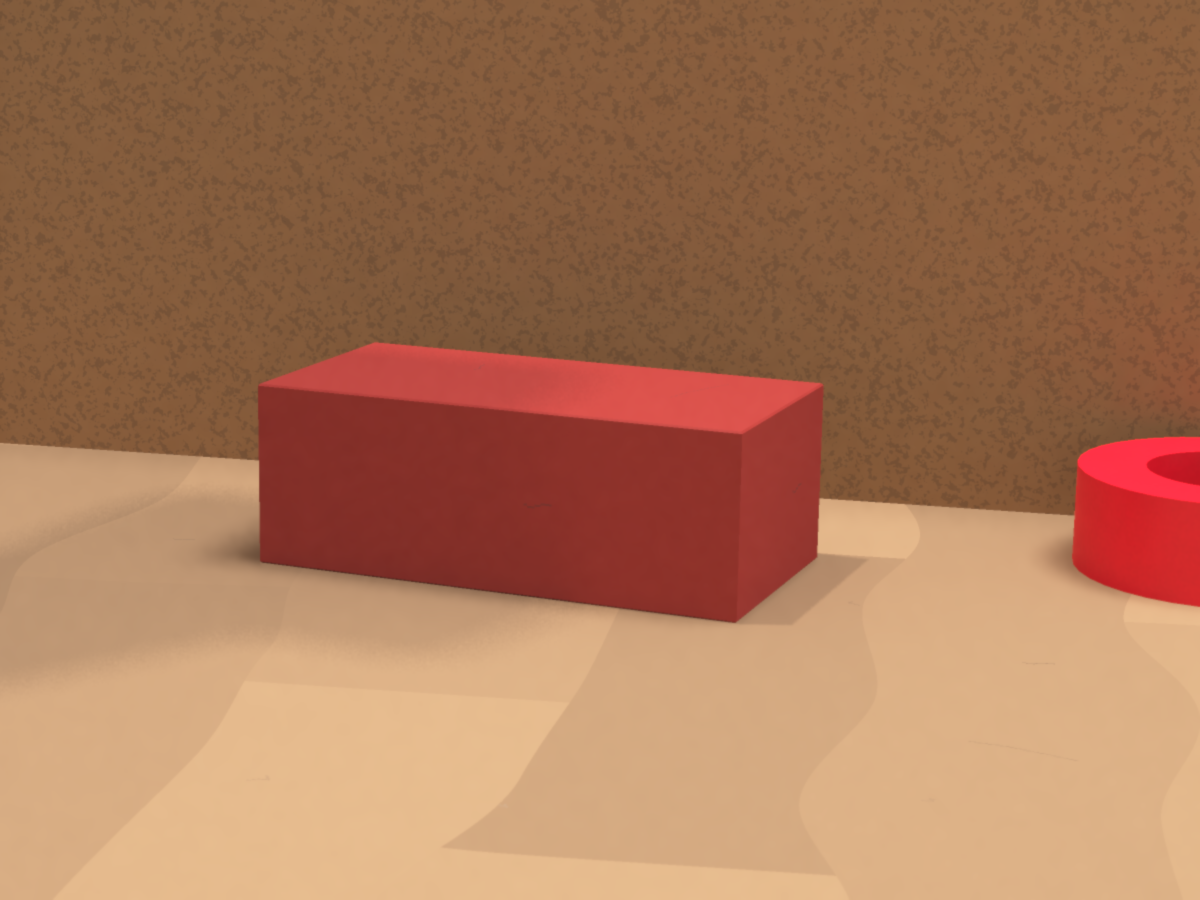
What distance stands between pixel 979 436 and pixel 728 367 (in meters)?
0.053

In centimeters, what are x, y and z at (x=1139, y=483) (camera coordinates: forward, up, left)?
(47.3, -0.6, -9.8)

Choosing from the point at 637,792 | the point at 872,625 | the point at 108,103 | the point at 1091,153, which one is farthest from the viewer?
the point at 108,103

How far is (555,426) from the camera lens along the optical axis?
0.453 meters

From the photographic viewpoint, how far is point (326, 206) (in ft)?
1.797

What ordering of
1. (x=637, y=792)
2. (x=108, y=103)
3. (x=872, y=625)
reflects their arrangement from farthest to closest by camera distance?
(x=108, y=103), (x=872, y=625), (x=637, y=792)

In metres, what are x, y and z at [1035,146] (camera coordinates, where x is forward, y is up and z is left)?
(0.514, 0.060, -0.086)

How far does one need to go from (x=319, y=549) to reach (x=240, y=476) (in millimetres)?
77

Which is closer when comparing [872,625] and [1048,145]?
[872,625]

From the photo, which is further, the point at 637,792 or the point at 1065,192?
the point at 1065,192

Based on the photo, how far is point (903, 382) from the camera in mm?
529

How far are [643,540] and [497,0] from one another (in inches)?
5.37

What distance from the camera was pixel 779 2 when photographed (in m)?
0.518

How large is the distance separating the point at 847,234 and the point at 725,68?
42mm

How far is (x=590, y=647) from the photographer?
17.06 inches

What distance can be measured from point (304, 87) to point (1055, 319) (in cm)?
16.2

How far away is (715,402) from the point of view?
0.464m

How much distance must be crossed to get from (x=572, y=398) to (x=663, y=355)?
76 mm

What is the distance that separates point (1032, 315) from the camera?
52.1 centimetres

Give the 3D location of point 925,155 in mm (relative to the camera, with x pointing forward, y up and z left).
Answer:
(519, 59, -65)

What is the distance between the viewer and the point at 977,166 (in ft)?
1.696

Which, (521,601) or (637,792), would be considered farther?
(521,601)

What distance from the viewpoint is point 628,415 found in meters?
0.452
